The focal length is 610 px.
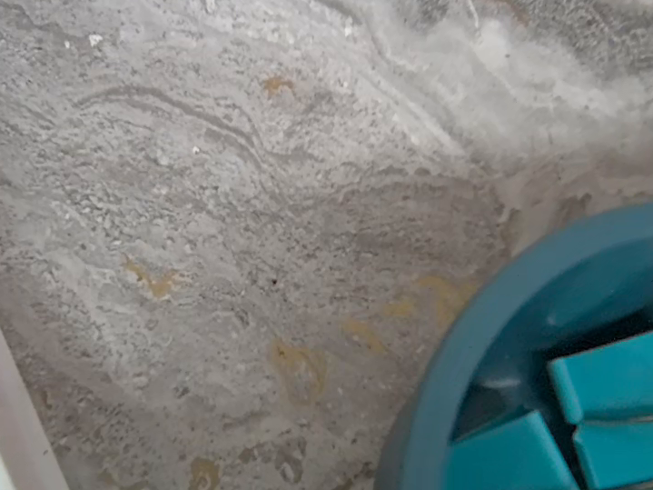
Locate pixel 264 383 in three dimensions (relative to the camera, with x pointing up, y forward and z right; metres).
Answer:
(-0.031, 0.143, -0.015)

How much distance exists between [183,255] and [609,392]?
102 millimetres

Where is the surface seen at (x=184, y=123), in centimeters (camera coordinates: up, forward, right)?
(2.9, 15.9, -3.8)

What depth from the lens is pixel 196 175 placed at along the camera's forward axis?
15.5 cm

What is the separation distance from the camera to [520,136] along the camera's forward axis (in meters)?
0.174

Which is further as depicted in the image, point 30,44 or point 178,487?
point 30,44

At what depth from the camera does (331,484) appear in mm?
139

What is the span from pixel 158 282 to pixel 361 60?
3.15 inches

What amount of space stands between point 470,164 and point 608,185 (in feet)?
0.127

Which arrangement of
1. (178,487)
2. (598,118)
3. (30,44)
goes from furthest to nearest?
(598,118) → (30,44) → (178,487)

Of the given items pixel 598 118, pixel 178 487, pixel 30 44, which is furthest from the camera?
pixel 598 118

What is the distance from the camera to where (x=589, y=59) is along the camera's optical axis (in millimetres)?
185

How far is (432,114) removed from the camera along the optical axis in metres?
0.172

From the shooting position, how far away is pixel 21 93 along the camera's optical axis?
154 mm

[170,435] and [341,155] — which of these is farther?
[341,155]

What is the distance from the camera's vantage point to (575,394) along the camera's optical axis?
139mm

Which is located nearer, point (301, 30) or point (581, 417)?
point (581, 417)

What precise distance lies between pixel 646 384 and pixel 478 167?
0.065m

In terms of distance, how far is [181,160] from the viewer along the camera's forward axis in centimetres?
15.6

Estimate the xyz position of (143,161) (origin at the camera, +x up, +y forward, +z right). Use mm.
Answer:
(20, 154, -48)

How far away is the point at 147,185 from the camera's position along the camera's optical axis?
6.00 inches

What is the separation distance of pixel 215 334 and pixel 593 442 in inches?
3.46
